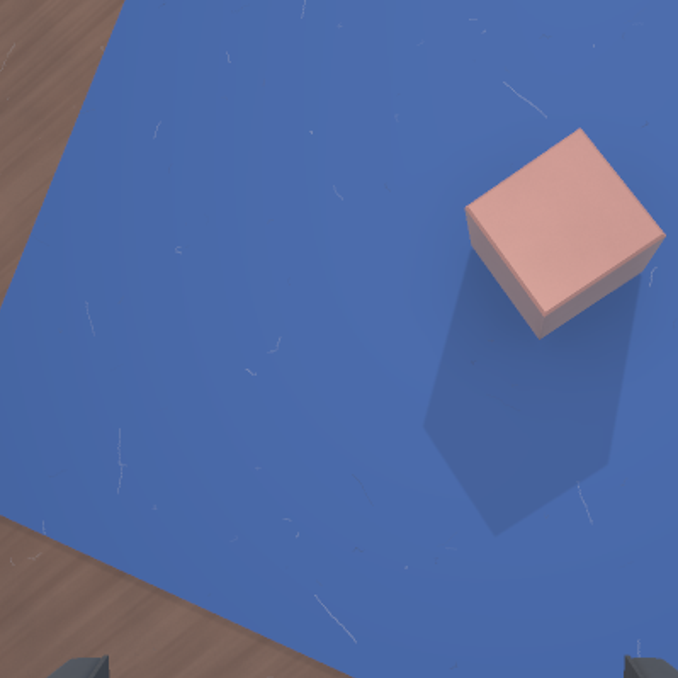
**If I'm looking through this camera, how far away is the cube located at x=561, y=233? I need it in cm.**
Estimated at 25.0 centimeters.

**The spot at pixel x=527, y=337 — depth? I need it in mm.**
Roughly 294 millimeters from the viewpoint.

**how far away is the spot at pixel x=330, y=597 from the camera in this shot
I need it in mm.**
About 294 millimeters from the camera.

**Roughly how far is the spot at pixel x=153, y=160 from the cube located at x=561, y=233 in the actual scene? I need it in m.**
That's roughly 0.193 meters.

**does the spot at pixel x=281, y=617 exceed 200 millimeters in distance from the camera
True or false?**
True

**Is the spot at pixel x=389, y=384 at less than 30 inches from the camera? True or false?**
True

